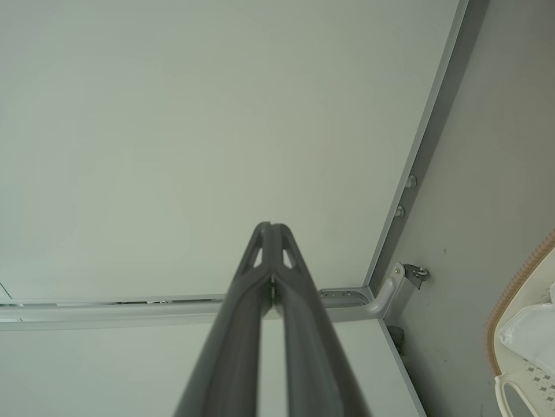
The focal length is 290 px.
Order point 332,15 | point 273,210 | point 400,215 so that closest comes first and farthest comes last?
point 332,15, point 273,210, point 400,215

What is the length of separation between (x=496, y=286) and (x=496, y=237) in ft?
0.29

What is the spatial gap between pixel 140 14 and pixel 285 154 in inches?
14.61

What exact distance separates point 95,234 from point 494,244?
2.847ft

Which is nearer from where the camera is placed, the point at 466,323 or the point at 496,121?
the point at 496,121

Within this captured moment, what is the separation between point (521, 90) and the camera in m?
0.46

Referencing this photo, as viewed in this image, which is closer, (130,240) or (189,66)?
(189,66)

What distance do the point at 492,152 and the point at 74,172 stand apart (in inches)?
33.24

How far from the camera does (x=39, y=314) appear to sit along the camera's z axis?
0.69 meters

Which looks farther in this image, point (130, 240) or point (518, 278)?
point (130, 240)

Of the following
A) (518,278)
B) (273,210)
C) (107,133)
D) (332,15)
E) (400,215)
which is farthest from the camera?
(400,215)

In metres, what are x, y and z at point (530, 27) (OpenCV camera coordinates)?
(0.397, -0.283, 0.435)

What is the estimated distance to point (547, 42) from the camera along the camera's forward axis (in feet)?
1.34

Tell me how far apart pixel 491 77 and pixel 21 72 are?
0.86m

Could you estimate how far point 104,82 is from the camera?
1.672ft

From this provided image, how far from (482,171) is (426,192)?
0.563 feet

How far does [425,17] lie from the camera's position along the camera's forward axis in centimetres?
49.9

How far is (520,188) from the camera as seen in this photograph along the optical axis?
0.47m

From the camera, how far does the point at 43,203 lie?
2.044ft

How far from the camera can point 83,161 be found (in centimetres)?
58.7

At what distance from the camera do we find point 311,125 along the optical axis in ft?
1.97

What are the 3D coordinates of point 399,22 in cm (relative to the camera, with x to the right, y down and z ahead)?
(21.7, -33.0, 50.1)

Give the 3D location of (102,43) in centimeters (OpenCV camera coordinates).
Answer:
(-31.1, -29.4, 47.5)
